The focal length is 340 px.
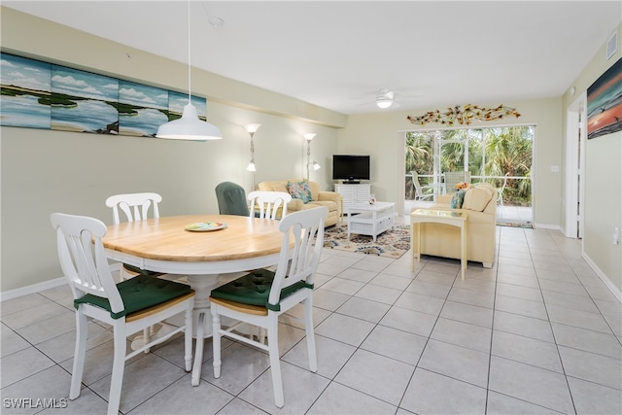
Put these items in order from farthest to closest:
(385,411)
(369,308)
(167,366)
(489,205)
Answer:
1. (489,205)
2. (369,308)
3. (167,366)
4. (385,411)

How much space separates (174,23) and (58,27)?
3.49ft

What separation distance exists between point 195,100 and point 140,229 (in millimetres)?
2775

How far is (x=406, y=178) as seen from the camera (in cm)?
844

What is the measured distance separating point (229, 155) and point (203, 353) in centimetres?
353

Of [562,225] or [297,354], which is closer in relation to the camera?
[297,354]

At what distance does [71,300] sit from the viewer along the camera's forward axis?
9.65 feet

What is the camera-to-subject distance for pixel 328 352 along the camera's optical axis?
212 cm

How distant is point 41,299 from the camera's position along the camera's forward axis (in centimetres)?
296

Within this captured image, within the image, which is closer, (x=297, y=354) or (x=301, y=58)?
(x=297, y=354)

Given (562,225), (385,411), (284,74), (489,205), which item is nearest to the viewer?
(385,411)

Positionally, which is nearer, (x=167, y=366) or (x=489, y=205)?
(x=167, y=366)

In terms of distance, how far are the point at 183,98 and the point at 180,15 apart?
1.63m

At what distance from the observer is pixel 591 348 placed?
2.13 meters

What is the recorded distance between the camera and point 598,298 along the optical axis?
291cm

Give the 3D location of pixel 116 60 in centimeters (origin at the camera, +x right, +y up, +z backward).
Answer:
(-202, 152, -347)

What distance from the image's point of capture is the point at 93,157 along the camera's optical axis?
3492mm

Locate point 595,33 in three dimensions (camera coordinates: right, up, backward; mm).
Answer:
(2766, 1693, -3262)

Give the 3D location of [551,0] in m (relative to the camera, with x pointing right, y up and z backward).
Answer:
(1.89, 1.62, -2.63)

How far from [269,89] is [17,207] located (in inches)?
145

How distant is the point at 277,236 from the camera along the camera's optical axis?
2098 mm

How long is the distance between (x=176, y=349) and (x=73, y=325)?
0.93 meters

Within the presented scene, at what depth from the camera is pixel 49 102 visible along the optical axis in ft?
10.2
